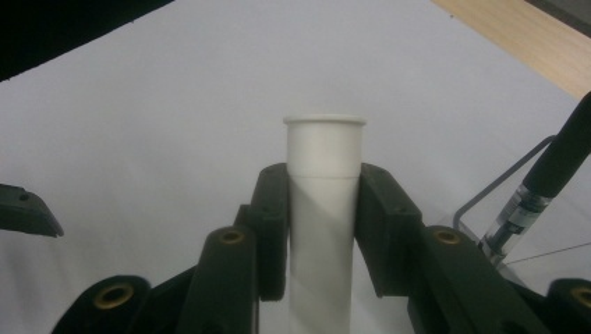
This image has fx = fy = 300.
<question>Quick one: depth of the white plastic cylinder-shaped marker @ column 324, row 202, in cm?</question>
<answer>8.0 cm.</answer>
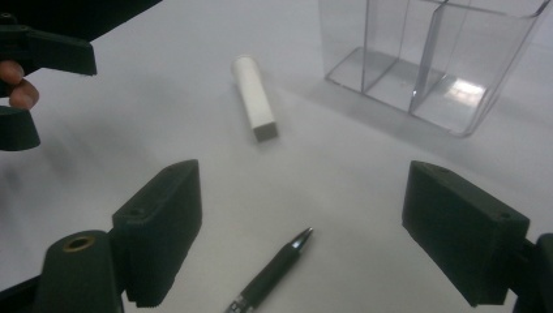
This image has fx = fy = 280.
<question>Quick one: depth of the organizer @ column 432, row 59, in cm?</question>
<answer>17.1 cm.</answer>
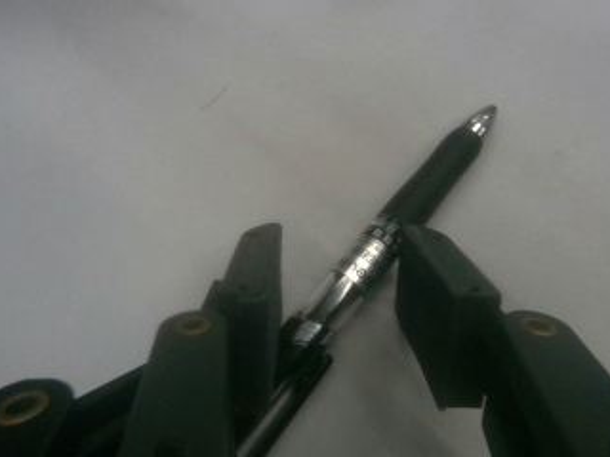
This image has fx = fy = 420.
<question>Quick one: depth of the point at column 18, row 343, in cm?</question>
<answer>10.5 cm.</answer>
